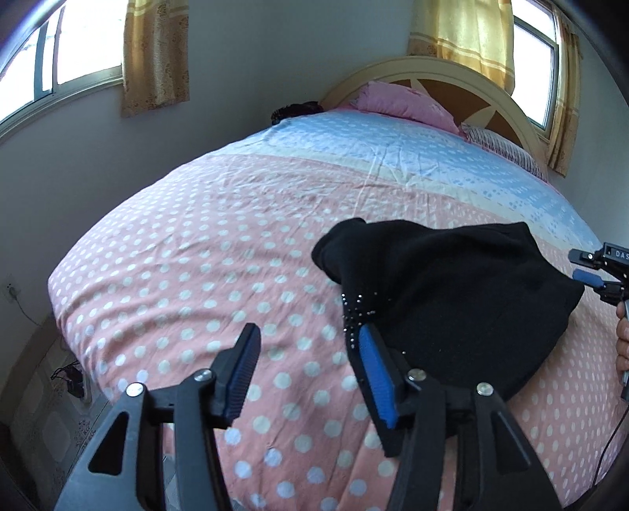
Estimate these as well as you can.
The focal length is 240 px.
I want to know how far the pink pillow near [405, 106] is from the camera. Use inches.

40.2in

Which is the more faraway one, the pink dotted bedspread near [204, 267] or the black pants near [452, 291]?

the pink dotted bedspread

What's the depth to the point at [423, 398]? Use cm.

6.1cm

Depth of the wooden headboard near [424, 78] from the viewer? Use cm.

112.6cm

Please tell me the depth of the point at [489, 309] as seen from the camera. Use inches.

5.3in

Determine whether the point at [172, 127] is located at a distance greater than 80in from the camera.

no

